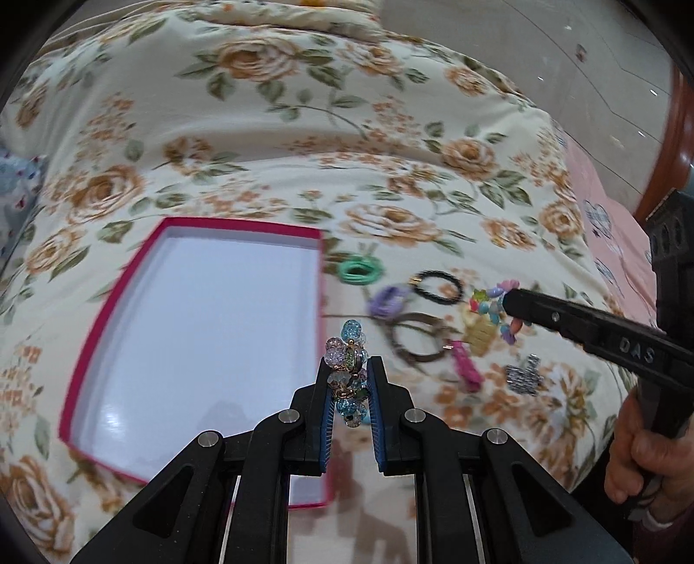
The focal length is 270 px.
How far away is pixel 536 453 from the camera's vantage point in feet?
0.544

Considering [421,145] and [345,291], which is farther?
[421,145]

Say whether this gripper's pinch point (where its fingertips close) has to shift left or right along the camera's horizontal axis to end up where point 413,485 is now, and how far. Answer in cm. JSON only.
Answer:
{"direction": "right", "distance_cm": 4.4}

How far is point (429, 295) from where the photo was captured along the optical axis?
30.6 cm

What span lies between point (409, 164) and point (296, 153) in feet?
0.855

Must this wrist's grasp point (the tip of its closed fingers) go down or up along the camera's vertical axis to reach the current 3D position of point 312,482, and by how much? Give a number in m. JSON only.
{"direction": "down", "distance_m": 0.093}

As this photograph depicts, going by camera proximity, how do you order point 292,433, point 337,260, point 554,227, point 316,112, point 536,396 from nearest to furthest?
point 292,433
point 536,396
point 337,260
point 316,112
point 554,227

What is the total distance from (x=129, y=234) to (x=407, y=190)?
0.509m

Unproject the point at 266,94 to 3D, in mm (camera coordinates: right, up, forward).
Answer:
(-167, 398, 396)

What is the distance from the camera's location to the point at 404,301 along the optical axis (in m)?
0.293

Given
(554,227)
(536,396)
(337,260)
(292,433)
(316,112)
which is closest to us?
(292,433)

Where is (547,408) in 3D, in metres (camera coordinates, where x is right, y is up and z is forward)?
(0.201, -0.115, 0.201)

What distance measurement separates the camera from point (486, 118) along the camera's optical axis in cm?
57.1

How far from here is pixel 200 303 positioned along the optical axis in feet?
0.769

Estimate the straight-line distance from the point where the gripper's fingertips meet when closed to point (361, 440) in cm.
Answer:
8.7

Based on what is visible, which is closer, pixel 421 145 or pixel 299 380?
pixel 299 380

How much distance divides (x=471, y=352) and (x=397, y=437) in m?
0.211

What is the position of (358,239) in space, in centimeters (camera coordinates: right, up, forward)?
(1.0, 7.8, 35.8)

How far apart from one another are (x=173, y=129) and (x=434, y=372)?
0.574 meters

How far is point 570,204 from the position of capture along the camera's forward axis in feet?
1.761

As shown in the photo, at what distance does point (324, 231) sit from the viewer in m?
0.358

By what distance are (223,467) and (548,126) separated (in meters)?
1.072

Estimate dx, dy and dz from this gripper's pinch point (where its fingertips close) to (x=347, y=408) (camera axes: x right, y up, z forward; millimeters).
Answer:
(-1, -12, -26)

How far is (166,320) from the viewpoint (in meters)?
0.211

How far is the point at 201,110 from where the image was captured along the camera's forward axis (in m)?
0.353

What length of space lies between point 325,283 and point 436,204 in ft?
1.050

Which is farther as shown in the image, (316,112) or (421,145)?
(421,145)
